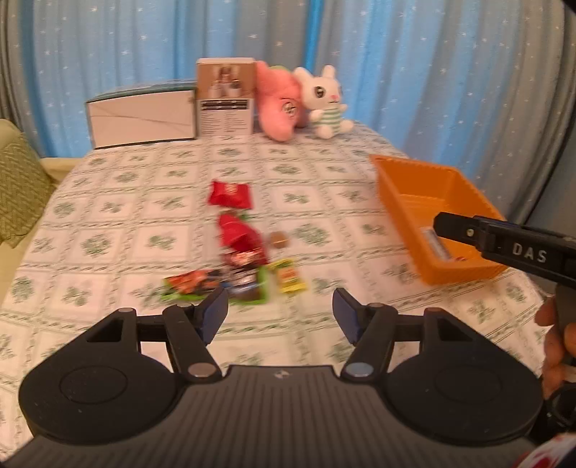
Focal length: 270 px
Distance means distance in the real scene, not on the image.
> Work out how far pixel x=65, y=307 is from pixel x=437, y=166.
approximately 25.1 inches
> Estimate the camera's range to pixel x=120, y=297.
approximately 10.1 inches
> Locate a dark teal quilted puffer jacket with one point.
dark teal quilted puffer jacket not found
> Where in the image can you see the small brown candy?
x=279, y=239
> is there a pink plush here
yep
> Give a pixel on the yellow bar, and its distance along the optical axis in inches.
x=288, y=279, 11.4 inches
> Pixel x=498, y=247 and the white box seen at x=142, y=119: distance?
approximately 25.6 inches
